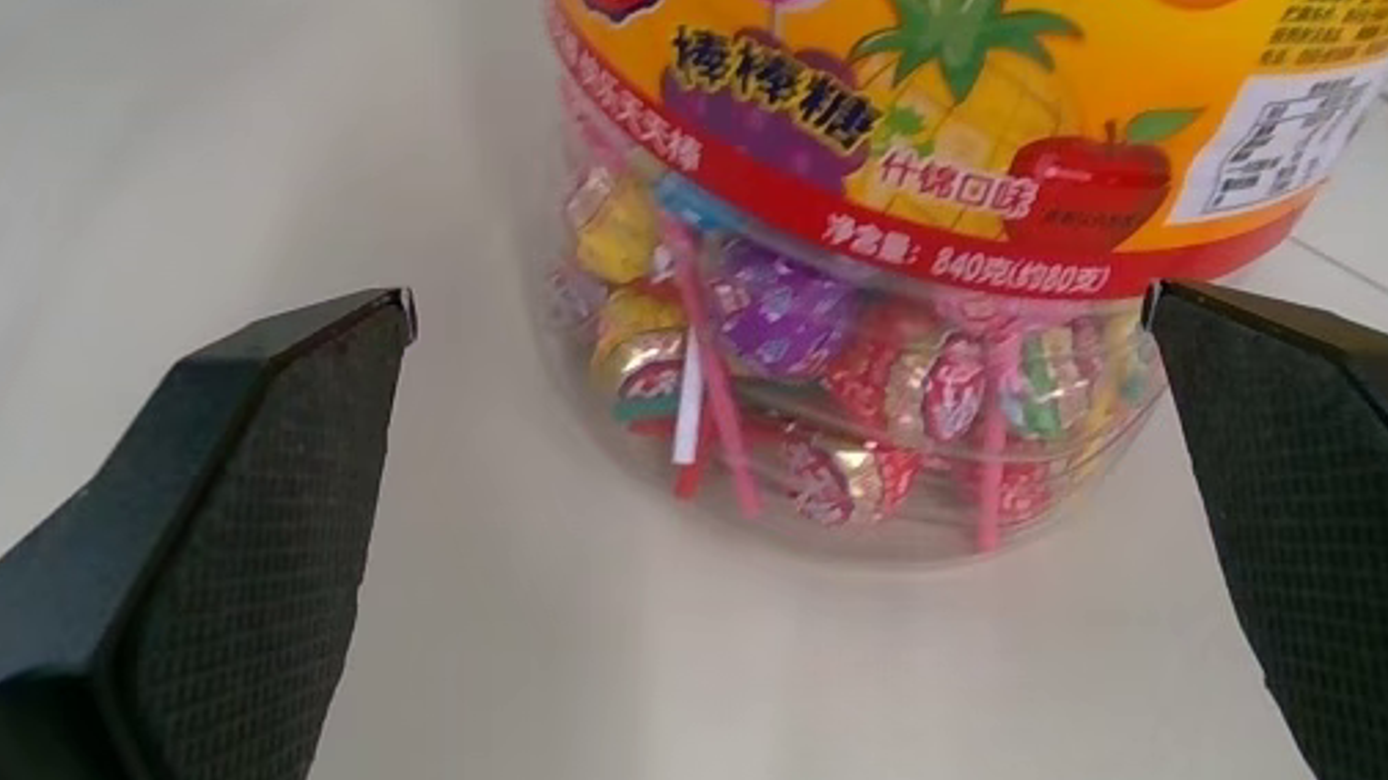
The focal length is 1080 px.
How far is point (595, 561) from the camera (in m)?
0.177
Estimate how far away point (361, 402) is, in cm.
8.8
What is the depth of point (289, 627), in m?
0.072
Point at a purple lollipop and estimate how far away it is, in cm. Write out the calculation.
Position in the image: (781, 308)
Endpoints: (711, 291), (842, 348)
Apparent size = √((842 - 711)² + (348 - 291)²) = 143 px
Real size ≈ 2.0 cm
Depth = focal length · real size / apparent size = 1080 · 2.0 / 143 = 15.1 cm
